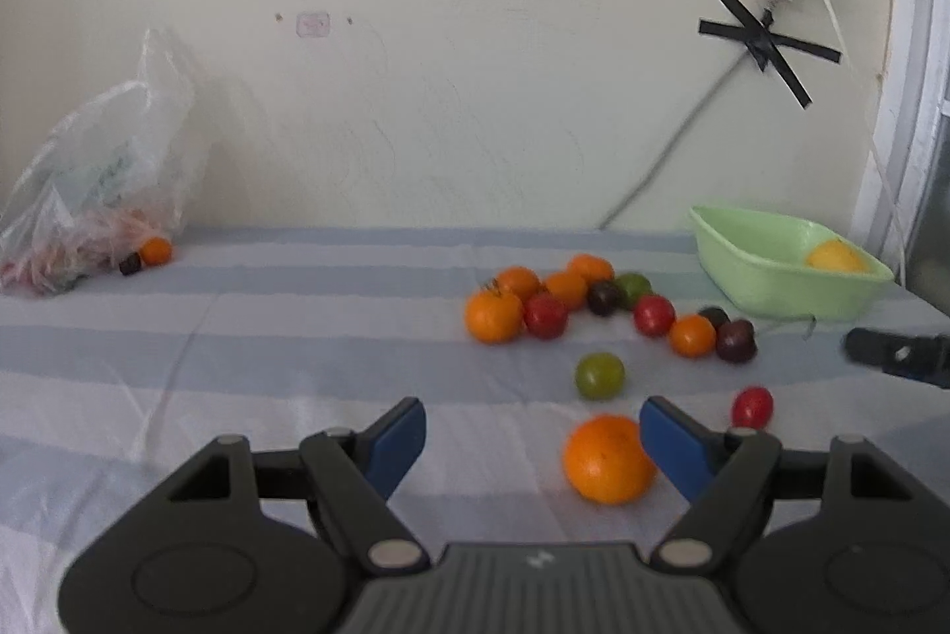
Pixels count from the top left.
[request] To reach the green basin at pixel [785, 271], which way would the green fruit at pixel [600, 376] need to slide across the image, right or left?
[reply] Right
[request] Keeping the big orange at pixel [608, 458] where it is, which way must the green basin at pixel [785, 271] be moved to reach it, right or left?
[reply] Left
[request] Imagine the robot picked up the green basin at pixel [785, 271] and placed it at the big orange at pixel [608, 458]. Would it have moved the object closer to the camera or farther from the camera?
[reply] Closer
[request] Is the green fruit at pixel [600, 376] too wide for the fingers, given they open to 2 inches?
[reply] No
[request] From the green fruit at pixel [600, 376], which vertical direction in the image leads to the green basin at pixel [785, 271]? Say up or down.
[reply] Up
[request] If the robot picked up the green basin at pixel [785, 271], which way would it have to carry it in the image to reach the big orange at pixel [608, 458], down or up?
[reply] Down
